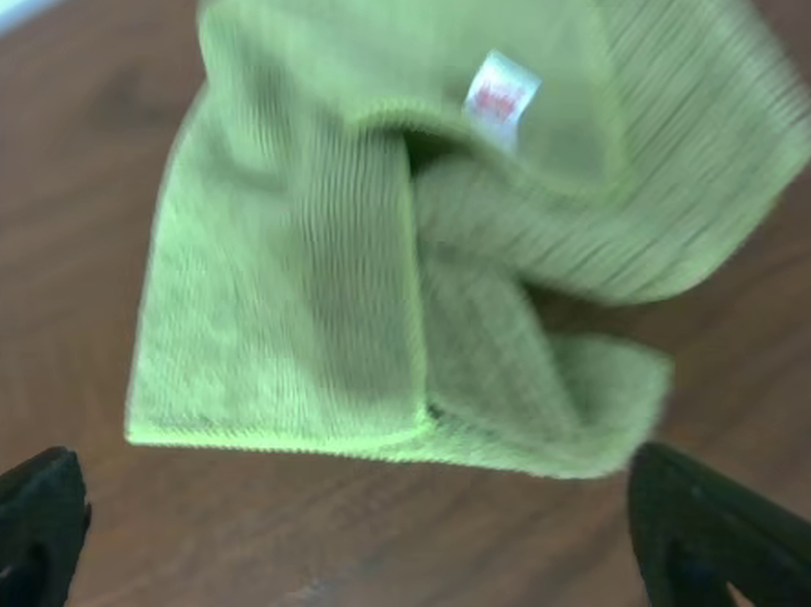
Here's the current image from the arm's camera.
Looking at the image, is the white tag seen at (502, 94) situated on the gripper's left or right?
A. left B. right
B. right
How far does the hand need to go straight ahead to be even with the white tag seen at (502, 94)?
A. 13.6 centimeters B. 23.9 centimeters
A. 13.6 centimeters
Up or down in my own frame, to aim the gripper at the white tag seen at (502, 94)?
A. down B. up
B. up
